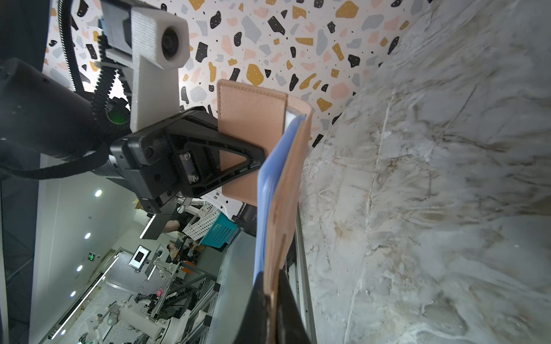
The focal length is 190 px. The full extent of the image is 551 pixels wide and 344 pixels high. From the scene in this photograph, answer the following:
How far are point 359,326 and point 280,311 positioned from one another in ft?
0.84

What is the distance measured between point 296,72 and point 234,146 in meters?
0.58

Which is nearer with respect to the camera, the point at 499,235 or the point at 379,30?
the point at 499,235

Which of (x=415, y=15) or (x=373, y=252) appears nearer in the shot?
(x=373, y=252)

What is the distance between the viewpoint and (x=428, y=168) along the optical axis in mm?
276

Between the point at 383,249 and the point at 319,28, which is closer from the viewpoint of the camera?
the point at 383,249

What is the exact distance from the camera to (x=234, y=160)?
0.558ft

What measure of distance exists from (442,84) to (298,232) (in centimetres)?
39.7

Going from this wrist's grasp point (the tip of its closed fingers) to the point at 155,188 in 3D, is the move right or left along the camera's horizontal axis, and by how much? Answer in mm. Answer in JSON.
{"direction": "left", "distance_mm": 95}

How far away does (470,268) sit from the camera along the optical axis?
0.616ft

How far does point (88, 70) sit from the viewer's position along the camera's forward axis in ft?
2.20

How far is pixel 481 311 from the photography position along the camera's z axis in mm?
169

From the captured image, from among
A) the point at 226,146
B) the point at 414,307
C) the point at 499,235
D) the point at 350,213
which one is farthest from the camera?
the point at 350,213

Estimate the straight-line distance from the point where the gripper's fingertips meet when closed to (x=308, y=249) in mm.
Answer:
352

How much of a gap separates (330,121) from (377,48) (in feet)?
0.79

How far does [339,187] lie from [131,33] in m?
0.41

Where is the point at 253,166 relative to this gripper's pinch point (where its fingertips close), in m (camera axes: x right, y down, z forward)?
(-0.016, -0.054, 0.065)

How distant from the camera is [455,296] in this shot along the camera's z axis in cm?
18.7

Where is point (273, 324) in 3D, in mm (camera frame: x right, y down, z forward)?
(1, 50, 67)

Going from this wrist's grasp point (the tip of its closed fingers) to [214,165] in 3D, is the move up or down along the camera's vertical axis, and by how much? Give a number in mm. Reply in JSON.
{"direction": "up", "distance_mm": 56}

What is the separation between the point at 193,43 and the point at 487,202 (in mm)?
762

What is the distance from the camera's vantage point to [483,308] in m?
0.17

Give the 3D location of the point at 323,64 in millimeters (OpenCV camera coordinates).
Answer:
(169, -322, 626)

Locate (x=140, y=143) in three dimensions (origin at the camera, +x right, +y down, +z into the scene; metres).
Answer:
(-0.093, -0.018, 0.136)

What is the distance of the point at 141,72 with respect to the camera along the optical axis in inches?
5.48

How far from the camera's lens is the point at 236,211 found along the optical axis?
18.85 inches

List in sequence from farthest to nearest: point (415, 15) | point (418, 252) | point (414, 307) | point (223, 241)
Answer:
point (223, 241)
point (415, 15)
point (418, 252)
point (414, 307)
